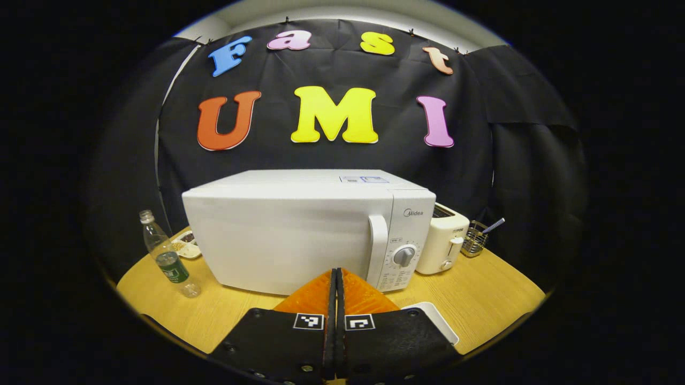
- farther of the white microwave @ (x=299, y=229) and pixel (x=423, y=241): pixel (x=423, y=241)
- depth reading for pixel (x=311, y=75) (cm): 58.5
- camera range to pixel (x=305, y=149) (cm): 66.2
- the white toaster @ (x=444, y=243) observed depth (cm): 31.9
